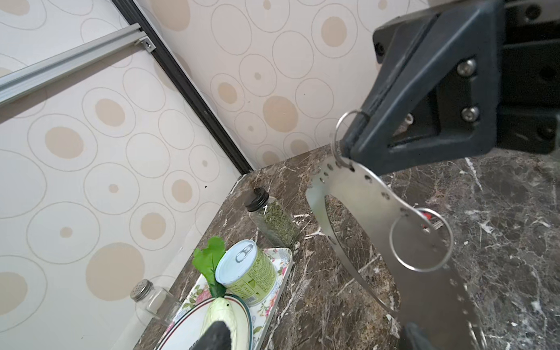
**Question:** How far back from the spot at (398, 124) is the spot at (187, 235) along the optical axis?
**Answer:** about 23.8 in

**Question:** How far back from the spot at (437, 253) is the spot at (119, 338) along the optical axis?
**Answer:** about 18.0 in

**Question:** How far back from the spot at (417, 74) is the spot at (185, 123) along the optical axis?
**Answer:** about 27.2 in

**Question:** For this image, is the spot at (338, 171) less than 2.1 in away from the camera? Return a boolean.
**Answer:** false

